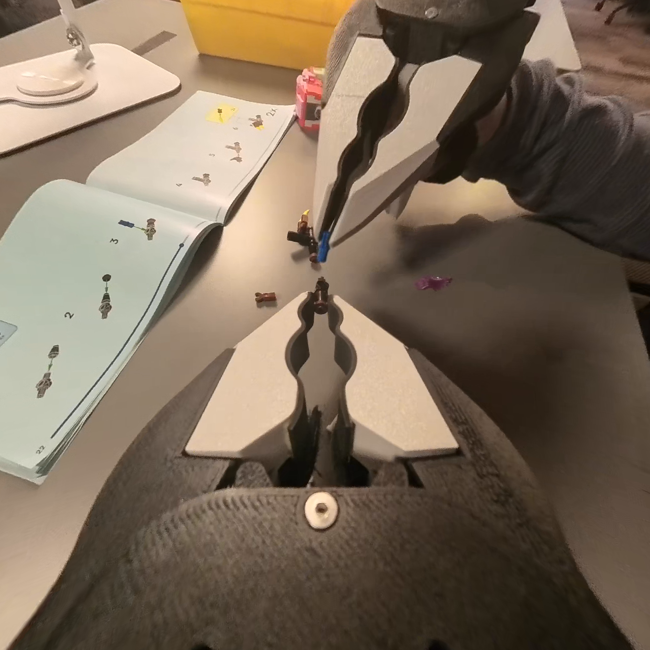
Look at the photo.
Question: How far does the surface at (x=18, y=528) sit from the surface at (x=402, y=260)?
A: 3.7 cm B: 26.9 cm C: 7.2 cm D: 13.9 cm
Answer: B

Question: Quick one: the surface at (x=427, y=534) or the surface at (x=391, y=427), which is farther out from the camera?
A: the surface at (x=427, y=534) B: the surface at (x=391, y=427)
Answer: B

Question: What's the camera depth reading for the surface at (x=402, y=260)?
A: 8.8 cm B: 13.9 cm C: 22.1 cm D: 35.2 cm
Answer: C

Question: Say how far the surface at (x=291, y=119) is from the surface at (x=30, y=503).
A: 79.3 cm B: 37.3 cm C: 168.3 cm D: 17.6 cm
Answer: B

Question: Using depth, how far is the surface at (x=427, y=534) from the surface at (x=161, y=244)?
A: 39.9 cm B: 21.6 cm
Answer: B

Question: Is the surface at (x=291, y=119) less than 50 cm from the camera?
A: No B: Yes
Answer: B

